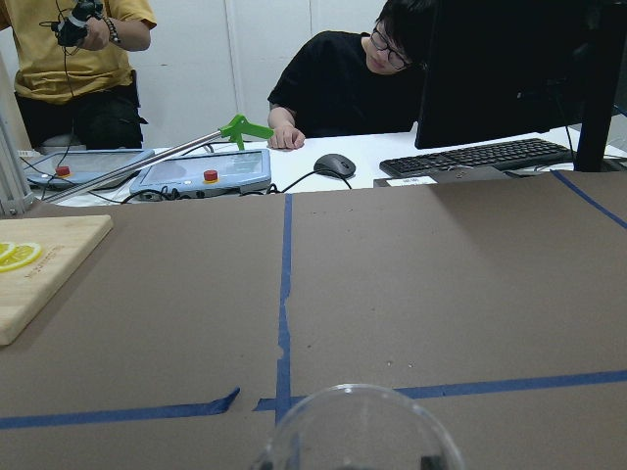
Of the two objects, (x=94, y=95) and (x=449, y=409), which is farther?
(x=94, y=95)

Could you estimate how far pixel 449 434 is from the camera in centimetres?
29.1

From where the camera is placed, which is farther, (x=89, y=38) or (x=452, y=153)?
(x=89, y=38)

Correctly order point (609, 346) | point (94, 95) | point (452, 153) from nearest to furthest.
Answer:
point (609, 346) < point (452, 153) < point (94, 95)

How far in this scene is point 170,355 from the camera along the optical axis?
1.218 ft

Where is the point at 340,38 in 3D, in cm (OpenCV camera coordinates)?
(8.0, -60.3, 140.1)

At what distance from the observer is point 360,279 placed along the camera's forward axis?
1.504 feet

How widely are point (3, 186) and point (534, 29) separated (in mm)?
799

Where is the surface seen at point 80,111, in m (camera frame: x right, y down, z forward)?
(-0.772, -0.404, 1.493)

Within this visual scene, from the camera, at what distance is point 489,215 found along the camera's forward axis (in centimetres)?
57.6

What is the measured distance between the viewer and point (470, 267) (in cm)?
46.9

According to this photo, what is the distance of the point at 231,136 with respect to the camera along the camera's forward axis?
1117 millimetres

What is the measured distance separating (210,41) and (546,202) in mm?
2110

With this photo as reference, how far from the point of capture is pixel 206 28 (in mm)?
2273

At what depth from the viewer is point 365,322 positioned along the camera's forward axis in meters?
0.397

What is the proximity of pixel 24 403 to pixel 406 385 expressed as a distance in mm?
280

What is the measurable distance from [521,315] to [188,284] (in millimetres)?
319

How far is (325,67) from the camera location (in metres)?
1.401

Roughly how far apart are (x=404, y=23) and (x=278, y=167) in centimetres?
52.9

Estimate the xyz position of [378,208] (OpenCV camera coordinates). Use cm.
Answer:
(8.7, -3.4, 61.4)

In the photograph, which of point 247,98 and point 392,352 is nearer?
point 392,352

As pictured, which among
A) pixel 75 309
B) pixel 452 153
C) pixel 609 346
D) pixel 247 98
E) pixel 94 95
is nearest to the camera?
pixel 609 346

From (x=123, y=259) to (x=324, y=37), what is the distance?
1.113m
